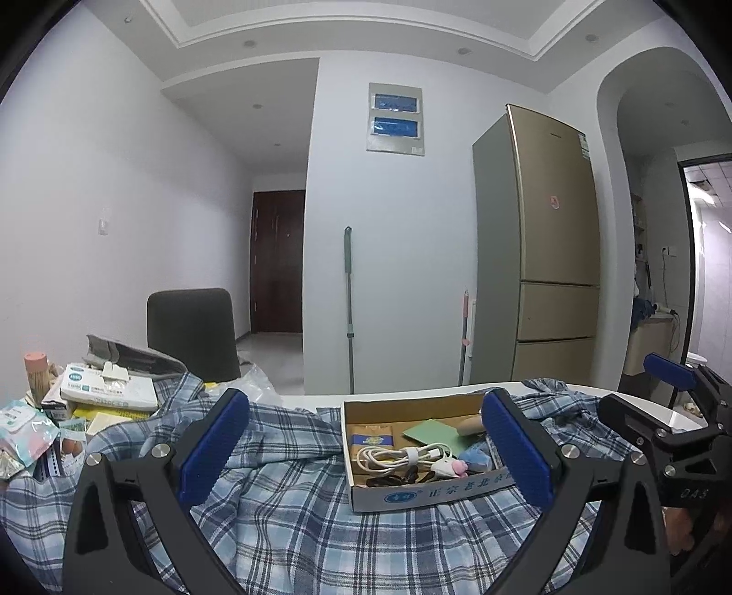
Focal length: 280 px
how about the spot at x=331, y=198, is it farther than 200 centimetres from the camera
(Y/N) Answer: N
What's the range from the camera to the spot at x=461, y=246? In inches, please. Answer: 57.8 inches
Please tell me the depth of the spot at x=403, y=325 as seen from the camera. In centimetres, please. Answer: 149.9 centimetres
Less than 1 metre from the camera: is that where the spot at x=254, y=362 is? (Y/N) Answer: N
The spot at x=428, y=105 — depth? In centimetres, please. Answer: 134.9 centimetres
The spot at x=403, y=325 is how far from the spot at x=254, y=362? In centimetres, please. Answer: 200.5 centimetres
